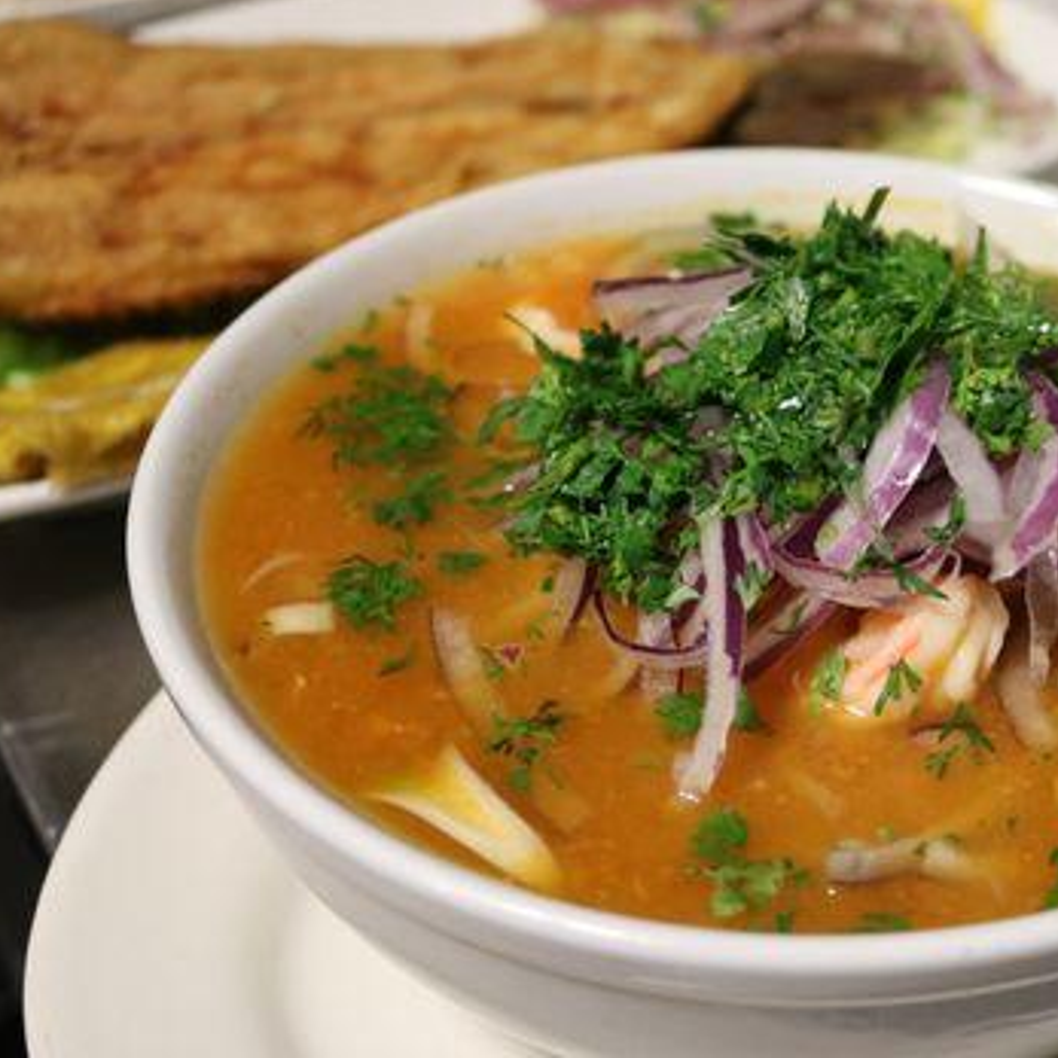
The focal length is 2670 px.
Query: open gripper how much for the shrimp at (925, 654), in centimeters? Format: JSON
Result: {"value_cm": 1.8}
Query: What distance separates the shrimp at (925, 654) from the camera, in centimeters? Format: JSON
Result: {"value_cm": 38.6}
